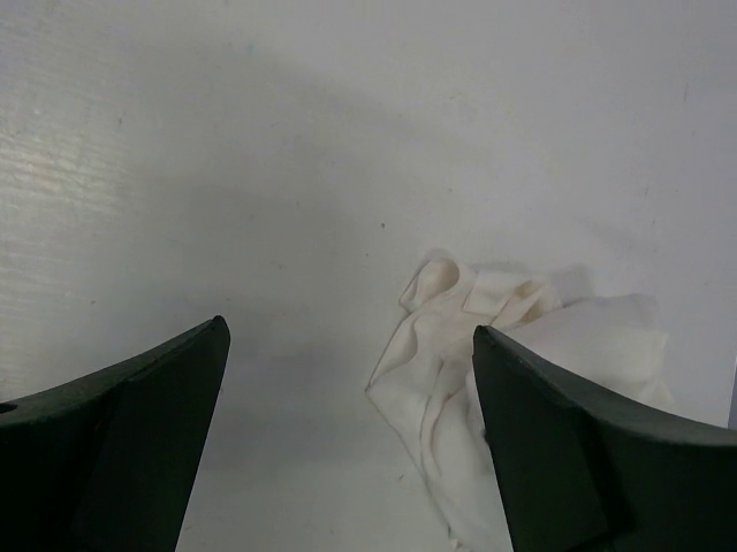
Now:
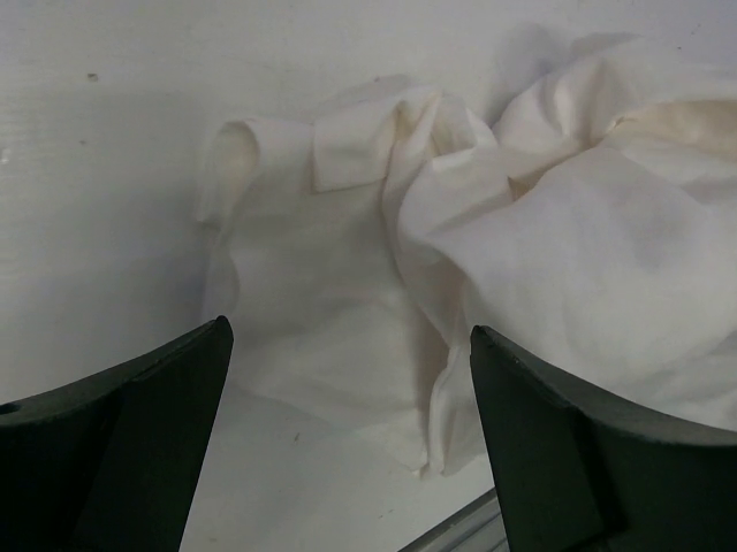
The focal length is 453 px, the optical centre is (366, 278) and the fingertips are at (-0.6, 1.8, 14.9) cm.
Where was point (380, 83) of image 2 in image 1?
[510, 264]
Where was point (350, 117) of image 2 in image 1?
[499, 277]
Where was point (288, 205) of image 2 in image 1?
[449, 312]
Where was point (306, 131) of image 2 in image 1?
[474, 275]
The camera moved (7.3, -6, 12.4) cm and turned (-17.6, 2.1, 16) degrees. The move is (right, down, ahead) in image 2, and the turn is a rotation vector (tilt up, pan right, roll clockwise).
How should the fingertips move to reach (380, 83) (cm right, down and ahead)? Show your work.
In image 1: (510, 264)
Lens distortion: small
Without the rotation = (510, 264) rotated by (17.6, -2.1, -16) degrees = (472, 81)
Disparity in x = 472 - 380 = 92 px
Pixels from centre = 472 - 366 = 106 px
Depth = (focal length * move right - pixels from centre * move ahead) / disparity = (453 * 7.3 - 106 * 12.4) / 92 = (3306.9 - 1314.4) / 92 = 1992.5 / 92 = 21.7 cm
Right of the camera ~ 0.7 cm
Down from the camera ~ -9.5 cm
From the fingertips = (right, down, depth) - fingertips = (0.7, -9.5, 21.7) - (-0.6, 1.8, 14.9) = (1.3, -11.3, 6.8) cm
Would the fingertips close on that exact spot? no
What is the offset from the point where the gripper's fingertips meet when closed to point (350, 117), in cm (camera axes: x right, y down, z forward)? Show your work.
In image 1: (499, 277)
Lens distortion: small
Without the rotation = (499, 277) rotated by (17.6, -2.1, -16) degrees = (463, 98)
Disparity in x = 463 - 350 = 113 px
Pixels from centre = 463 - 366 = 97 px
Depth = (focal length * move right - pixels from centre * move ahead) / disparity = (453 * 7.3 - 97 * 12.4) / 113 = (3306.9 - 1202.8) / 113 = 2104.1 / 113 = 18.6 cm
Right of the camera = (x - centre x) * depth / focal length = (350 - 366) * 18.6 / 453 = -0.7 cm
Down from the camera = (y - centre y) * depth / focal length = (117 - 278) * 18.6 / 453 = -6.6 cm
From the fingertips = (right, down, depth) - fingertips = (-0.7, -6.6, 18.6) - (-0.6, 1.8, 14.9) = (-0.1, -8.4, 3.7) cm
Would the fingertips close on that exact spot? no
